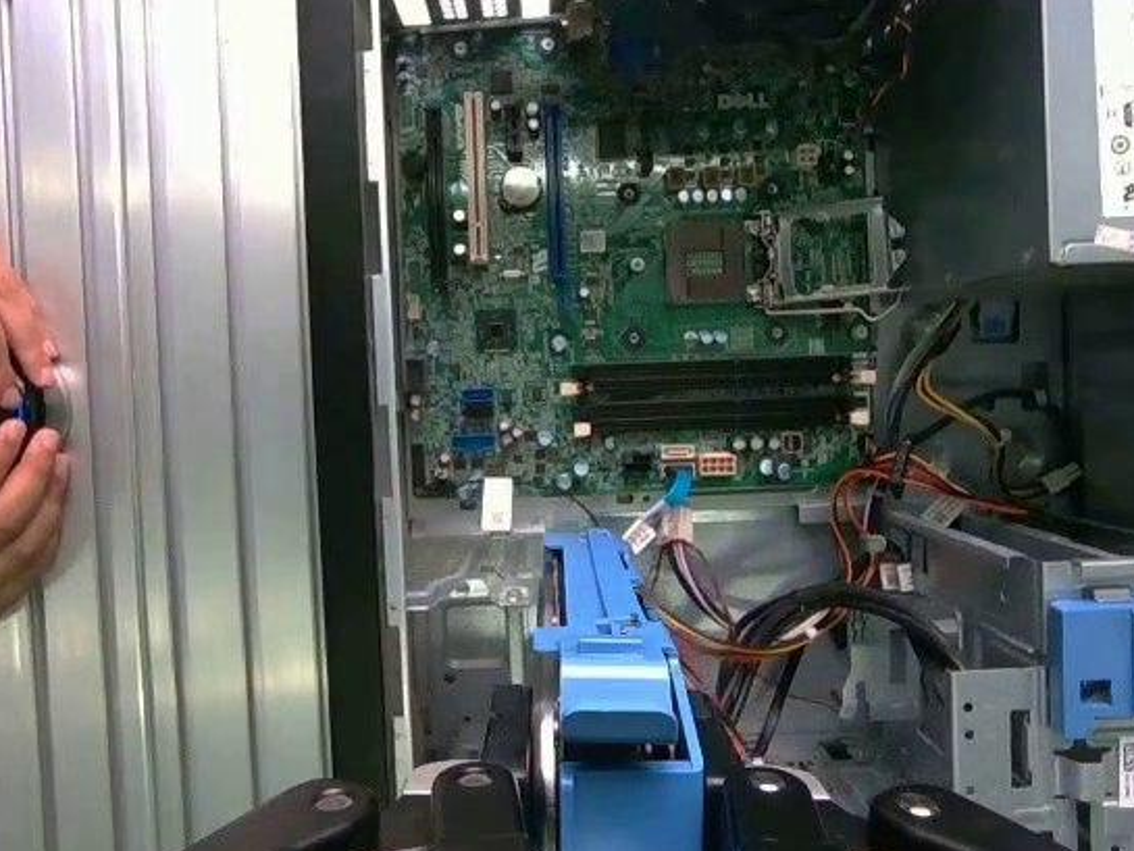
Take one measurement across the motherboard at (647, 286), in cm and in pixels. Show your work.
True size ≈ 21.8 cm
Endpoints: (643, 67), (651, 488)
Size in the image = sqrt((651 - 643)^2 + (488 - 67)^2) = 421 px
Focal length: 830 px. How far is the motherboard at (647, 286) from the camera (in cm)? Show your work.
Depth = focal length * true size / size in the image = 830 * 21.8 / 421 = 43.0 cm
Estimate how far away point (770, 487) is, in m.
0.435
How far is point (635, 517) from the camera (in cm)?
43.7
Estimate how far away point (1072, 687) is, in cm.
27.7
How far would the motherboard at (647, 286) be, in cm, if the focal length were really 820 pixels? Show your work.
Depth = focal length * true size / size in the image = 820 * 21.8 / 421 = 42.5 cm
